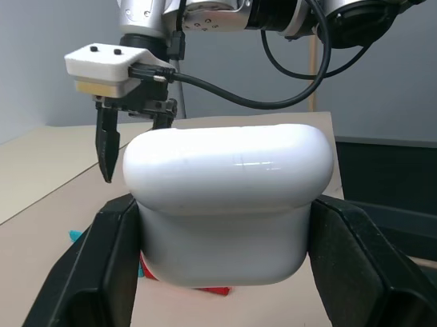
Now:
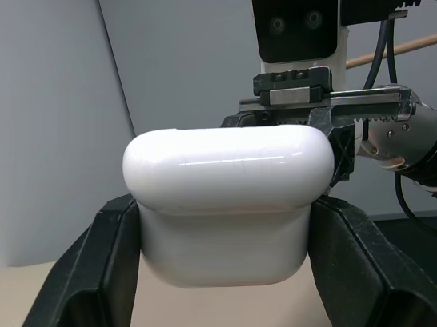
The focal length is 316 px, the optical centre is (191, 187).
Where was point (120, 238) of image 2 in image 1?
on the gripper
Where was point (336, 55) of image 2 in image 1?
out of view
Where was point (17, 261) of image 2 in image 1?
[53, 118]
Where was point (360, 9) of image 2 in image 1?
out of view
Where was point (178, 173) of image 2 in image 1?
moved
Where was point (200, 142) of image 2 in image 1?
moved
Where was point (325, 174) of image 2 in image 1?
on the gripper
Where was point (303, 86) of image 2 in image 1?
out of view
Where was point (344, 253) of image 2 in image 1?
on the gripper
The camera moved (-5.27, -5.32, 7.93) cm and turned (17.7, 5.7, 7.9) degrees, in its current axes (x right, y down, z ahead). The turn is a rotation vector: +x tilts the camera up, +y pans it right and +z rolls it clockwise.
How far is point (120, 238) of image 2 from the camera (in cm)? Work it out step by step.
Match in image 1: it moves with the camera, so can't triangulate
Estimated depth ~ 7.2 cm
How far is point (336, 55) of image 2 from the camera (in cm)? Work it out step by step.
Match in image 1: out of view, so can't triangulate
Estimated depth ~ 15.6 cm
